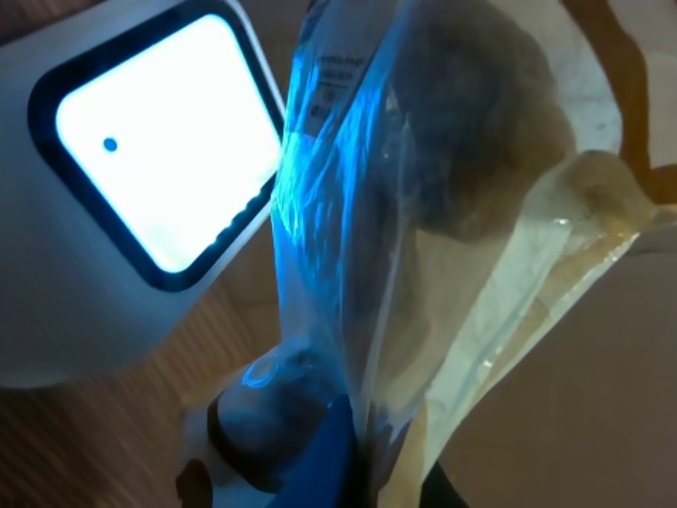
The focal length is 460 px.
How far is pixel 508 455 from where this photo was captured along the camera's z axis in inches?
13.04

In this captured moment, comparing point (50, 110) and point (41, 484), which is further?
point (41, 484)

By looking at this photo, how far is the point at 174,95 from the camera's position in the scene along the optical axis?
140 millimetres

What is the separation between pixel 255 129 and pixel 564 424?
0.28 metres

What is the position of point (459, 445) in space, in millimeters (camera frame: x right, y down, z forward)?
(91, 144, 337)

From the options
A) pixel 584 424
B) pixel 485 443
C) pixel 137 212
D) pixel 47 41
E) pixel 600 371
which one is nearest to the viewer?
pixel 47 41

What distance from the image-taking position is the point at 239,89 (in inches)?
6.36

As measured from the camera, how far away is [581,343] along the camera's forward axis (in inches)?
10.48

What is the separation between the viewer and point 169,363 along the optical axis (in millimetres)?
231

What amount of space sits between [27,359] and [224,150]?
0.277 ft

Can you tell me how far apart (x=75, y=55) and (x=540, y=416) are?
321 millimetres

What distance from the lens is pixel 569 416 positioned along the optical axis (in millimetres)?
299

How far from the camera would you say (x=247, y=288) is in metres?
0.30

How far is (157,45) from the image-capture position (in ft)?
0.44

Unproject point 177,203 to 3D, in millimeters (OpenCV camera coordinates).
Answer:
(-49, -15, 145)

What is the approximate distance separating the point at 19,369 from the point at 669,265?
28.3 centimetres
